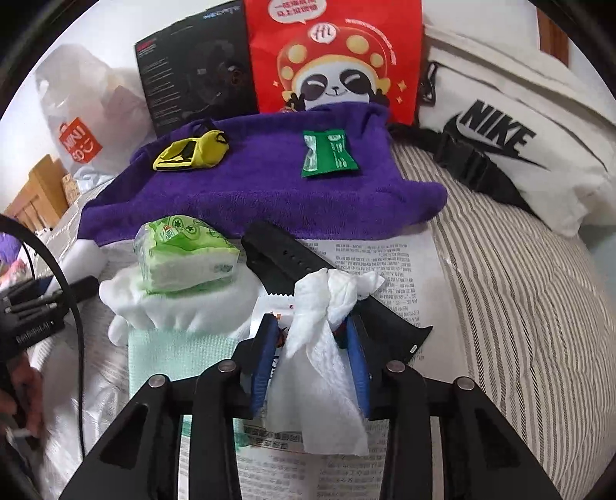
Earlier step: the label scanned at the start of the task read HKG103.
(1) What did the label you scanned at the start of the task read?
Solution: HKG103
(2) Does the tissue pack at 185,258 or the point at 354,254 sit farther from the camera?
Solution: the point at 354,254
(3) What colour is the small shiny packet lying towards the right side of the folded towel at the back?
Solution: The small shiny packet is green.
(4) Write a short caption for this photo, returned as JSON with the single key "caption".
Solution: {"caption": "A gripper holding a crumpled white tissue above a cluttered surface with cloths, packets and bags"}
(5) Please tell me the depth of the towel at 262,192 as seen from the camera. (in cm)
Solution: approximately 15.0 centimeters
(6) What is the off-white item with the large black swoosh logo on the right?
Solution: It is a Nike bag with a black strap and buckle.
